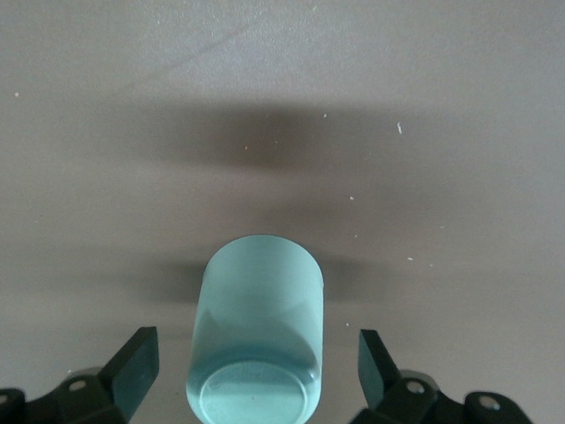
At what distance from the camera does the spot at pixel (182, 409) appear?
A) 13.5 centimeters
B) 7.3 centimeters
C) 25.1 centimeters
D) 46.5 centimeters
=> C)
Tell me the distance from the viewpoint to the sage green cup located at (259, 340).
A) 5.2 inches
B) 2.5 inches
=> A)
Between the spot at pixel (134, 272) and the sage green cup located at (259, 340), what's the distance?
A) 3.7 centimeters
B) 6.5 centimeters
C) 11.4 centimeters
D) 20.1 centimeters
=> C)
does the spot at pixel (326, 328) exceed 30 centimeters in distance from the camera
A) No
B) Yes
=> A)
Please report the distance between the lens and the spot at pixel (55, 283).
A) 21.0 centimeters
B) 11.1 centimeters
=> A)
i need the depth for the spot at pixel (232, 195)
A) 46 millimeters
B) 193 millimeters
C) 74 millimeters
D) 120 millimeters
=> B)
